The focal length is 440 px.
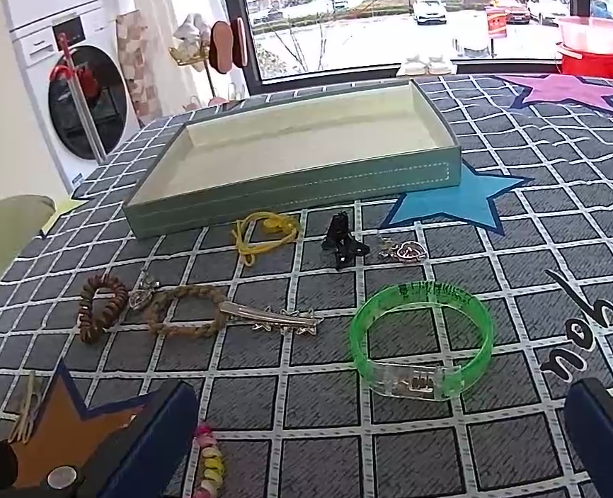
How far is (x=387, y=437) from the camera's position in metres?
0.183

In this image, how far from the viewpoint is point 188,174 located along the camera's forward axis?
0.466m

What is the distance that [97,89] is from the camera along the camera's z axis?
1.683 m

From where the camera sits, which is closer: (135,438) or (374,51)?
(135,438)

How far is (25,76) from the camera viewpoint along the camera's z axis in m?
1.265

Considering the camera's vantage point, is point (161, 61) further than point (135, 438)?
Yes

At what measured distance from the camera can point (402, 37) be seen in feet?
6.608

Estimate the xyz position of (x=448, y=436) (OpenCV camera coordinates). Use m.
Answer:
(0.061, 0.084, 0.175)

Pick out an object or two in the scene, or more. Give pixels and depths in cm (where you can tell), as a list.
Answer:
- beige hair clip [27,406]: 23.9 cm
- yellow cord bracelet [264,231]
- braided bracelet [186,311]
- brown bead bracelet [101,307]
- pastel bead bracelet [209,471]
- silver hair clip [271,319]: 25.4 cm

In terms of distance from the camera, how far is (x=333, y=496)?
0.165 metres

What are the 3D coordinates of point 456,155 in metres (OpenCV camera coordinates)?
(0.117, -0.075, 0.326)

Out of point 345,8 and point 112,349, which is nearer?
point 112,349

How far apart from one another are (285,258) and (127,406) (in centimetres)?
14.8

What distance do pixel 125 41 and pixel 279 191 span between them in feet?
6.279

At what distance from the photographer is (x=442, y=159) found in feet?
1.076

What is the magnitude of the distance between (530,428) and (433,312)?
0.091 m

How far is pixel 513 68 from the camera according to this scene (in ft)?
6.231

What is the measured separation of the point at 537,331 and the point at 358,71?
7.029ft
